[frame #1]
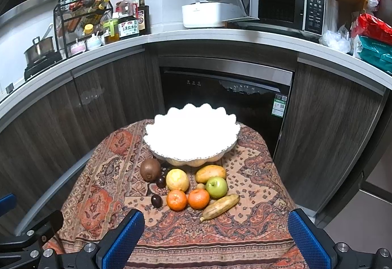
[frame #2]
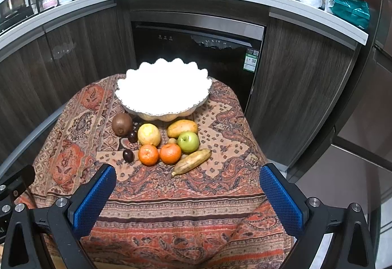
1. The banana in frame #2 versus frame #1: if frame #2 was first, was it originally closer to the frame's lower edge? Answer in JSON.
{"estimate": "no"}
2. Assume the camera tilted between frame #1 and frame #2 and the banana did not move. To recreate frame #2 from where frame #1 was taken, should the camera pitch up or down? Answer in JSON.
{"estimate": "down"}
